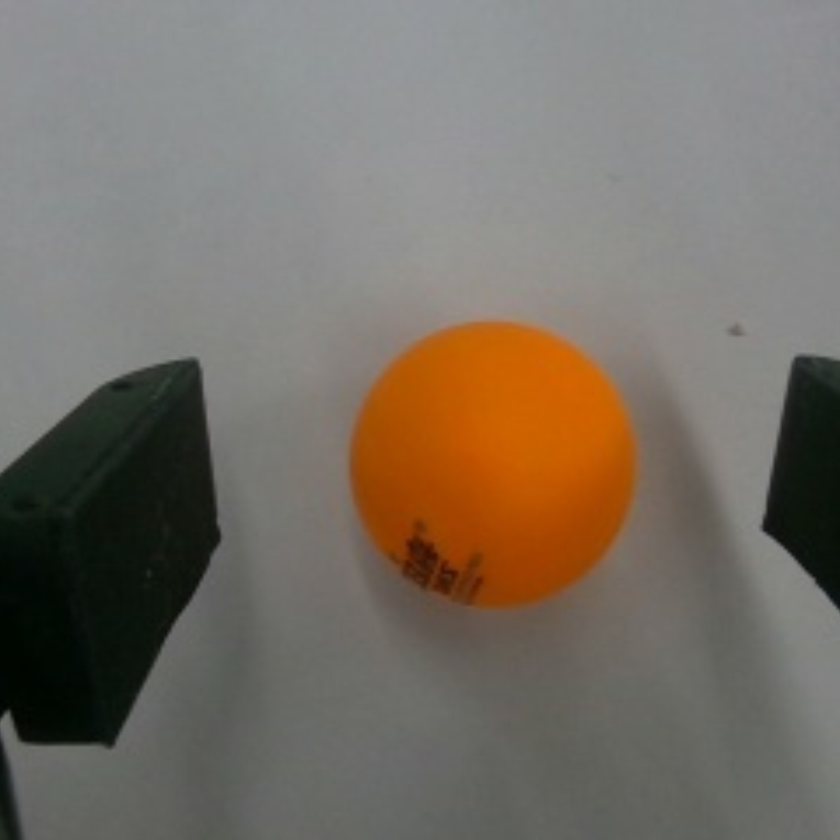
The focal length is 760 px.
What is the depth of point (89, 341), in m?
0.137
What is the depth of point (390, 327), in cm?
13.4
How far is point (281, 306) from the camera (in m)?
0.136
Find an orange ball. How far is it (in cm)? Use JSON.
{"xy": [495, 463], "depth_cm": 9.2}
